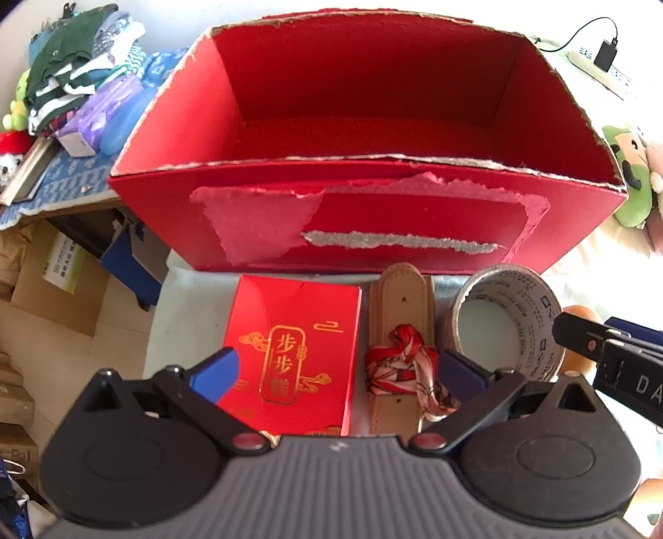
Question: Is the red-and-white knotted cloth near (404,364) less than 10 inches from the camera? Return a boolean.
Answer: true

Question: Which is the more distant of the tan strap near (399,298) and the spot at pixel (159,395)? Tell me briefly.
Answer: The tan strap near (399,298) is more distant.

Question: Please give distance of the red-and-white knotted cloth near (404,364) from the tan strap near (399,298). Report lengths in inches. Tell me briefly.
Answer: Best guess: 2 inches.

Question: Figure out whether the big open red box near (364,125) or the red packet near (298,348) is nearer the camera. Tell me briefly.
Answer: That would be the red packet.

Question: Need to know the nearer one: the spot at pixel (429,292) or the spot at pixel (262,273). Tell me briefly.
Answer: Looks like the spot at pixel (429,292).

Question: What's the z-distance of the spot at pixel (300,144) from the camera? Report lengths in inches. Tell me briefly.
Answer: Somewhere near 12 inches.

